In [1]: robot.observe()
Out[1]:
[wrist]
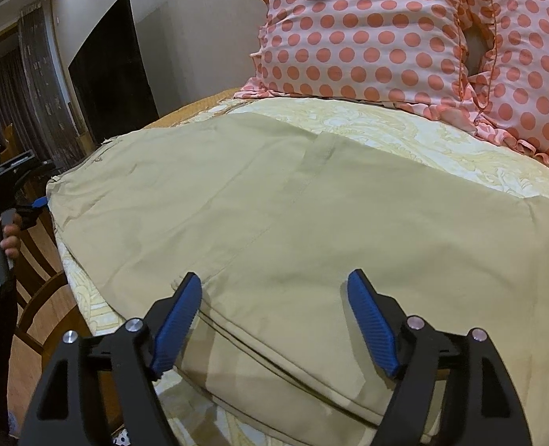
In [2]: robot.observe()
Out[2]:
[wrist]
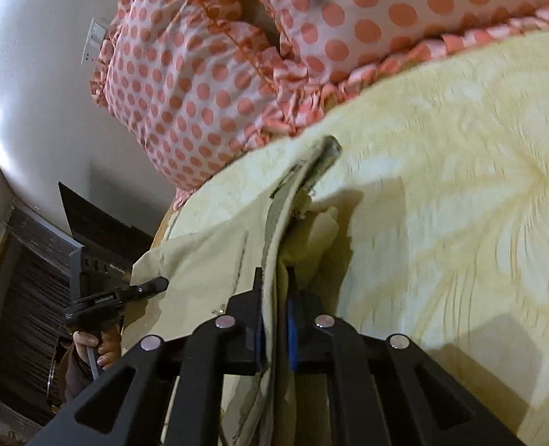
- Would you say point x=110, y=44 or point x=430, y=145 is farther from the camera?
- point x=110, y=44
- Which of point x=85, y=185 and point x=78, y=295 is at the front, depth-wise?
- point x=78, y=295
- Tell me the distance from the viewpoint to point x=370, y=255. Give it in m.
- 0.127 metres
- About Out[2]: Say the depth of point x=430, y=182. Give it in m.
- 0.118 metres
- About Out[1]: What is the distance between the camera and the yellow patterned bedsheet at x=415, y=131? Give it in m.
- 0.261 metres
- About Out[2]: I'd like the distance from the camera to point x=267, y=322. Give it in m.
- 0.088 metres
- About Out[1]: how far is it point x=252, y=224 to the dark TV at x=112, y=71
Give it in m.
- 0.965 metres
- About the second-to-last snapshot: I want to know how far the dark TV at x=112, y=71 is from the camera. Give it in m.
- 0.641 metres
